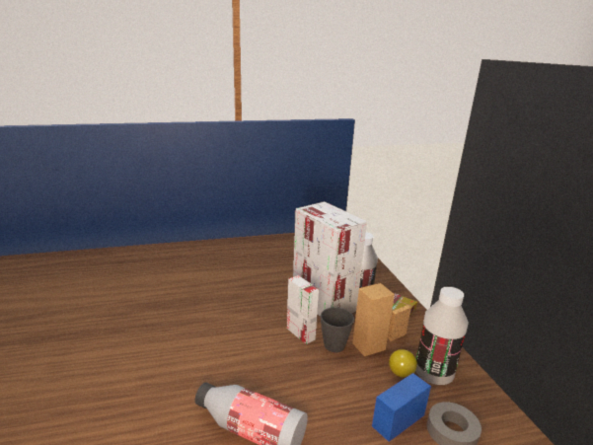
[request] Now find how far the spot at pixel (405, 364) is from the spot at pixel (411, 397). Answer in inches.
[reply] 3
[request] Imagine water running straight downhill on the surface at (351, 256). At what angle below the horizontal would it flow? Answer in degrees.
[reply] 90
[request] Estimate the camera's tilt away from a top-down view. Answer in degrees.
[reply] 67
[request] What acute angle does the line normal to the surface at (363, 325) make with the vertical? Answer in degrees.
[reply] 89
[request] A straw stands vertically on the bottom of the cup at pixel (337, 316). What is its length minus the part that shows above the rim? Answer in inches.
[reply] 2
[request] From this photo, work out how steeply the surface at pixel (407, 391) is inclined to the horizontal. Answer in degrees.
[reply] 0
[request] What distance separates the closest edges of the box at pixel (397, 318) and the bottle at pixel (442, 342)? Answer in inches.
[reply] 2
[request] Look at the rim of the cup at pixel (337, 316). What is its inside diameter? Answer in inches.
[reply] 2
